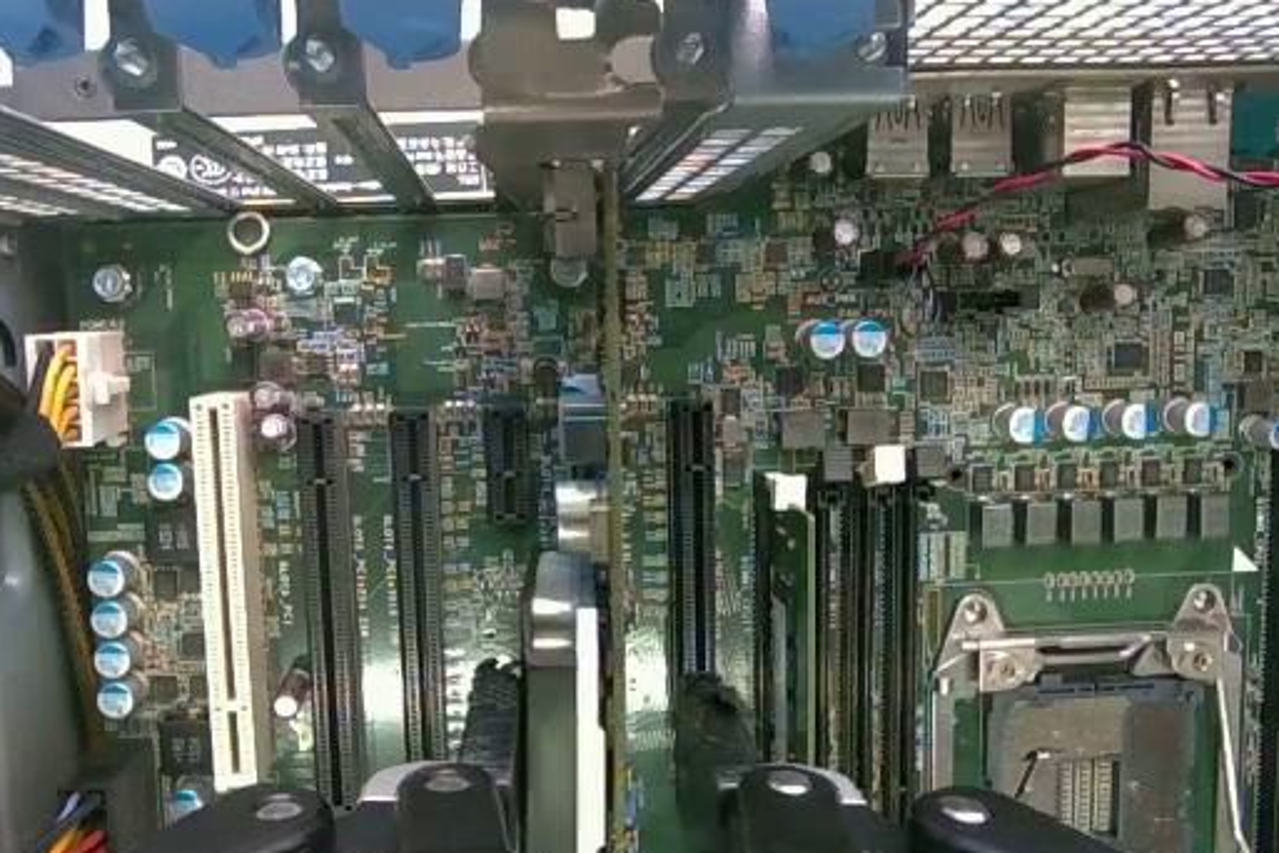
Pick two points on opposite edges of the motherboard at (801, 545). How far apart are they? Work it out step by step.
Actual size ≈ 27.1 cm
Endpoints: (98, 637), (1270, 485)
Apparent size = sqrt((1270 - 98)^2 + (637 - 485)^2) = 1182 px
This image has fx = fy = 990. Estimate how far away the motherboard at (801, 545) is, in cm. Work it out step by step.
Distance from the camera = focal length * actual size / apparent size = 990 * 27.1 / 1182 = 22.7 cm
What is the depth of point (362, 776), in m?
0.224
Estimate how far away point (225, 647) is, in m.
0.210
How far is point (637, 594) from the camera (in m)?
0.225
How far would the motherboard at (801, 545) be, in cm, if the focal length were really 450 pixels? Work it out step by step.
Distance from the camera = focal length * actual size / apparent size = 450 * 27.1 / 1182 = 10.3 cm
